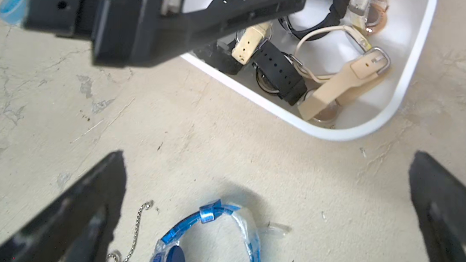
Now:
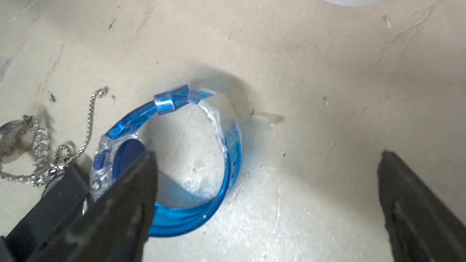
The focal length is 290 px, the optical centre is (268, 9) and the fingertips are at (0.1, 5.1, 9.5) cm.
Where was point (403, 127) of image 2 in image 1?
[378, 236]
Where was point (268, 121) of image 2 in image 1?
[280, 232]
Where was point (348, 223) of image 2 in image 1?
out of view
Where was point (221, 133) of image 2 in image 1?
[248, 240]
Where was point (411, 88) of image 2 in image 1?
[382, 205]
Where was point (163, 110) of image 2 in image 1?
[205, 220]
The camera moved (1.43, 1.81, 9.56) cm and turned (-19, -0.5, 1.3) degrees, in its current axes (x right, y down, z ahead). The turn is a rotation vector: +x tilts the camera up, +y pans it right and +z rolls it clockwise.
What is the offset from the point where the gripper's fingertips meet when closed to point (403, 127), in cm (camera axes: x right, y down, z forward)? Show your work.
Match in image 1: (378, 236)
Lens distortion: small
Without the rotation = (378, 236) rotated by (19, 0.5, -1.3) degrees = (366, 108)
Disparity in x = 366 - 403 = -37 px
Pixels from centre = 366 - 268 = 98 px
Depth = (focal length · move right - pixels from centre · move ahead) / disparity = (290 · 1.43 - 98 · 9.56) / (-37) = (414.7 - 936.88) / (-37) = -522.18 / (-37) = 14.1 cm
Right of the camera ≈ 6.6 cm
Down from the camera ≈ 5.4 cm
From the fingertips = (right, down, depth) - fingertips = (6.6, 5.4, 14.1) - (0.1, 5.1, 9.5) = (6.5, 0.3, 4.6) cm
Would closing now pinch that exact spot? no
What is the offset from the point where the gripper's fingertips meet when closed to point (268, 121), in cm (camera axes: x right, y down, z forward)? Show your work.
Match in image 1: (280, 232)
Lens distortion: small
Without the rotation = (280, 232) rotated by (19, 0.5, -1.3) degrees = (284, 106)
Disparity in x = 284 - 268 = 16 px
Pixels from centre = 284 - 268 = 16 px
Depth = (focal length · move right - pixels from centre · move ahead) / disparity = (290 · 1.43 - 16 · 9.56) / 16 = (414.7 - 152.96) / 16 = 261.74 / 16 = 16.4 cm
Right of the camera ≈ 0.0 cm
Down from the camera ≈ 5.9 cm
From the fingertips = (right, down, depth) - fingertips = (0.0, 5.9, 16.4) - (0.1, 5.1, 9.5) = (-0.1, 0.8, 6.9) cm
Would closing now pinch that exact spot? no
